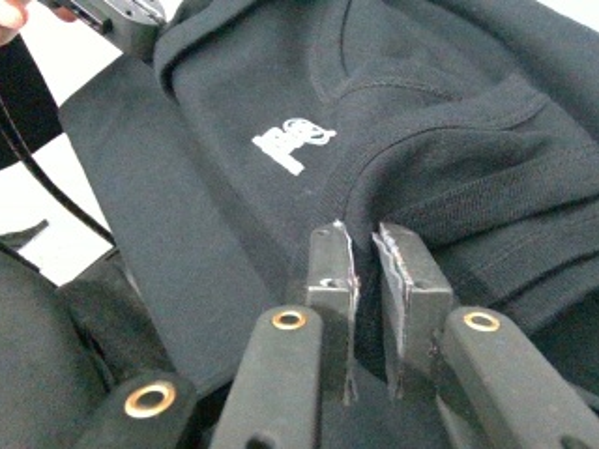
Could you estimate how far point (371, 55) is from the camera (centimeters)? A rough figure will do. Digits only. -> 17
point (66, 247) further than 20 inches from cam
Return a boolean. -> True
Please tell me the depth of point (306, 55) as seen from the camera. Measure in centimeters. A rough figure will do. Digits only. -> 19
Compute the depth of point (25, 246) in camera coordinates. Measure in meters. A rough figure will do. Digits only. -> 1.18
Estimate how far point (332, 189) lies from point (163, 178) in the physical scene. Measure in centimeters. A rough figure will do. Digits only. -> 13
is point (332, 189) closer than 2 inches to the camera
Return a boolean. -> False
